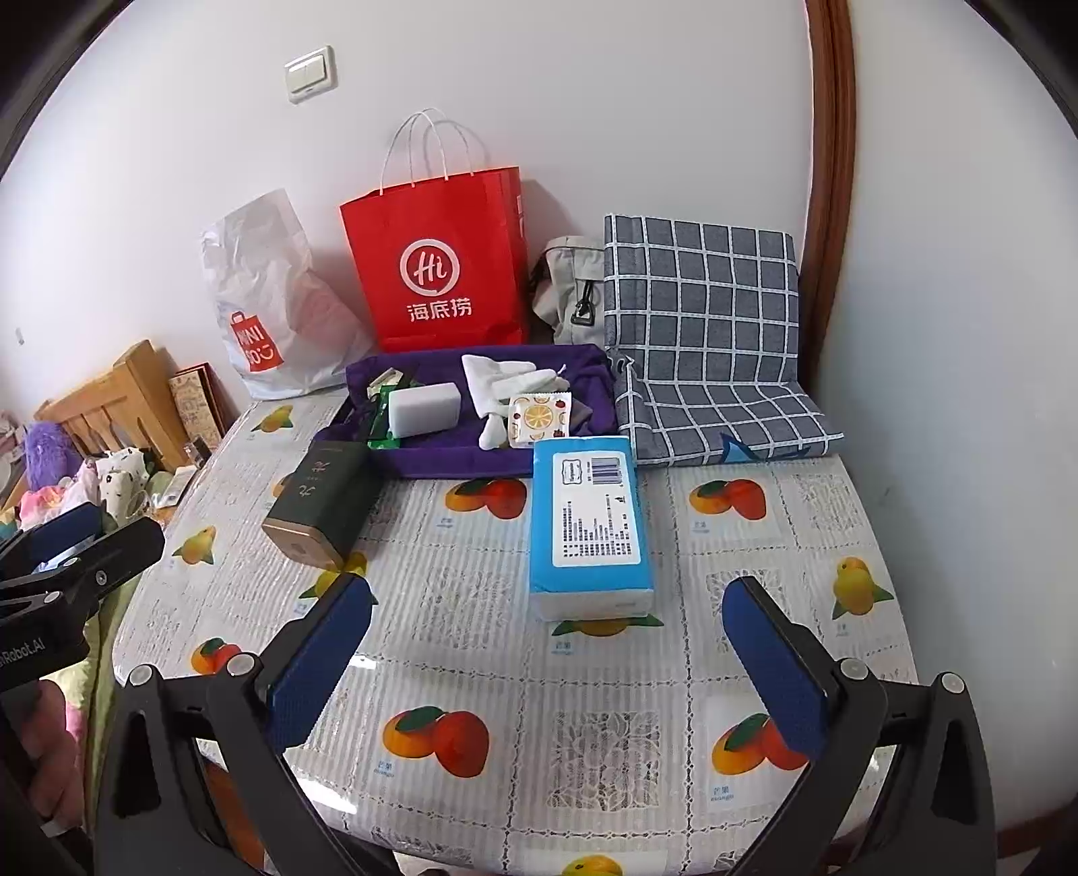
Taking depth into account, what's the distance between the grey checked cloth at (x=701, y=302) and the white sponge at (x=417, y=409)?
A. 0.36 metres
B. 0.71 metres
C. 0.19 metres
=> A.
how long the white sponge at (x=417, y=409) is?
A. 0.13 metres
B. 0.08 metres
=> B.
